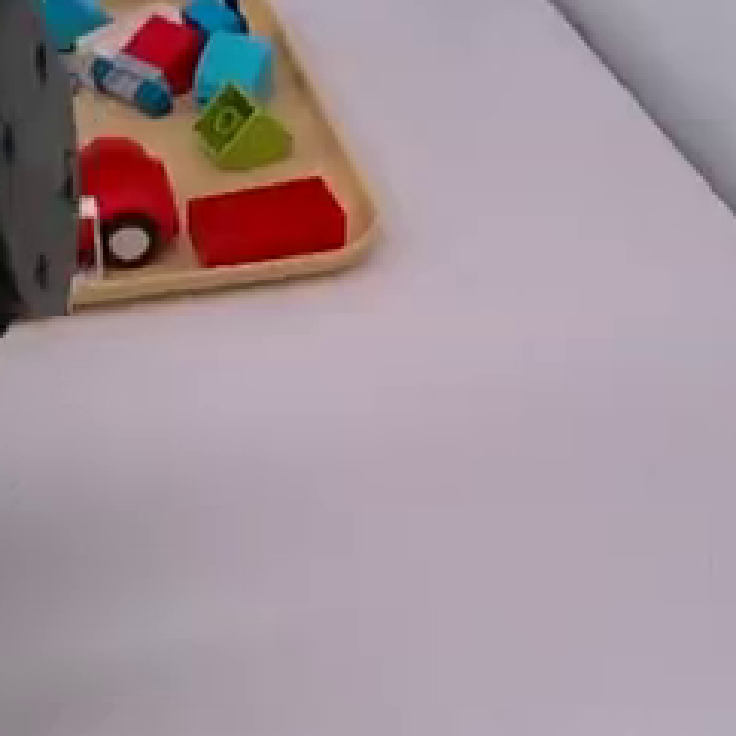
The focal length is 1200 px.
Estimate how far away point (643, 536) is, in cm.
43.5
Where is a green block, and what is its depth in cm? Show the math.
Pixel: (238, 132)
Edge pixels: (207, 109), (273, 163)
Size in pixels = sqrt((273 - 207)**2 + (163 - 109)**2) = 85 px
Real size ~ 4.2 cm
Distance = focal length * real size / size in pixels = 1200 * 4.2 / 85 = 59.3 cm
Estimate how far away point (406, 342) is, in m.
0.50
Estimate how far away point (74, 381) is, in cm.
48.0
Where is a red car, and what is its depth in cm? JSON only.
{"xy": [123, 171], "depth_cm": 52.6}
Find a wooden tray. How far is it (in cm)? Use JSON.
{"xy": [326, 156], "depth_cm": 59.2}
